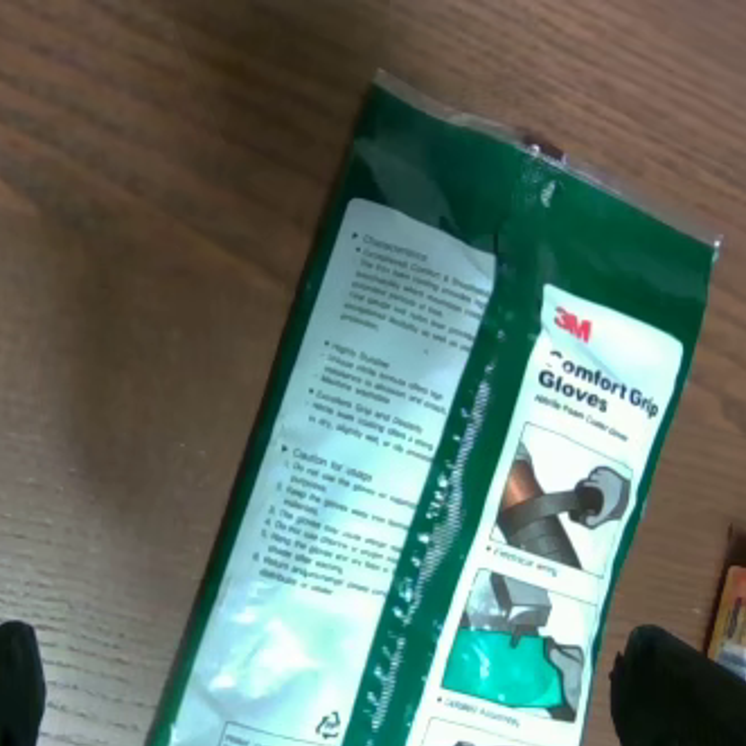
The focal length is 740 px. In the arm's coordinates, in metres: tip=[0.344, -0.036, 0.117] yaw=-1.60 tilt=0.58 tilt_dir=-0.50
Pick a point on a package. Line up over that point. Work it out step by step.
Package: at (379, 688)
Where the gripper would land: (196, 544)
Offset right in the picture ≈ 0.053 m
Offset up in the picture ≈ -0.043 m
Picture right, in the arm's axes = (cos(yaw), sin(yaw)) = (cos(-1.60), sin(-1.60)) = (-0.029, -1.000)
Picture up, in the arm's axes = (-sin(yaw), cos(yaw)) = (1.000, -0.029)
Move = offset right × picture right + offset up × picture up = 0.053 × (-0.029, -1.000) + (-0.043) × (1.000, -0.029) = (-0.045, -0.052) m
Goal = tip + move = (0.344, -0.036) + (-0.045, -0.052) = (0.299, -0.088) m
Distance to move = √((-0.045)² + (-0.052)²) = 0.069 m
Lined up to begin with (within 0.02 m)? 0.069 ≥ 0.02, so no
